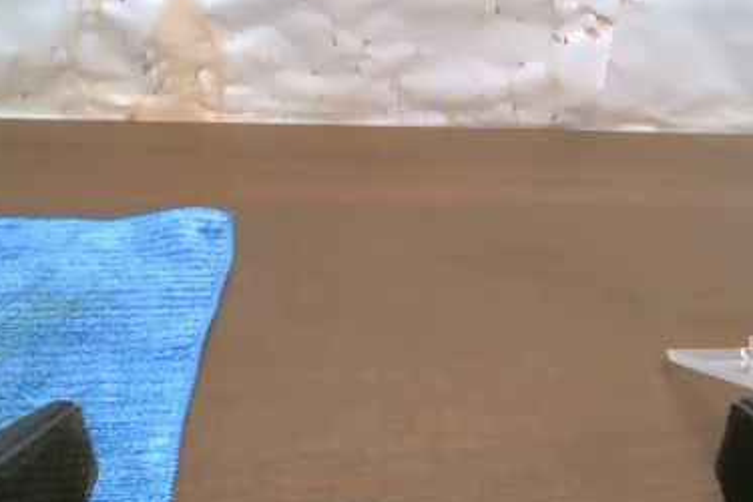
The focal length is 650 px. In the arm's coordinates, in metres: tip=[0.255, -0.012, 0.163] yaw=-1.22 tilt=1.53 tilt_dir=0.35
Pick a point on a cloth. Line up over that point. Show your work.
Cloth: pixel (75, 326)
Where the gripper would land: below the image
Gap right in the image ≈ -0.175 m
Gap up in the image ≈ 0.200 m
Image right, in the arm's axes = (cos(yaw), sin(yaw)) = (cos(-1.22), sin(-1.22)) = (0.344, -0.939)
Image up, in the arm's axes = (-sin(yaw), cos(yaw)) = (0.939, 0.344)
Move = gap right * image right + gap up * image up = -0.175 * (0.344, -0.939) + 0.200 * (0.939, 0.344) = (0.128, 0.233) m
Target = tip + move = (0.255, -0.012) + (0.128, 0.233) = (0.383, 0.221) m
Distance to move = sqrt(0.128^2 + 0.233^2) = 0.266 m
Lined up already (within 0.02 m)? 0.266 >= 0.02, so no
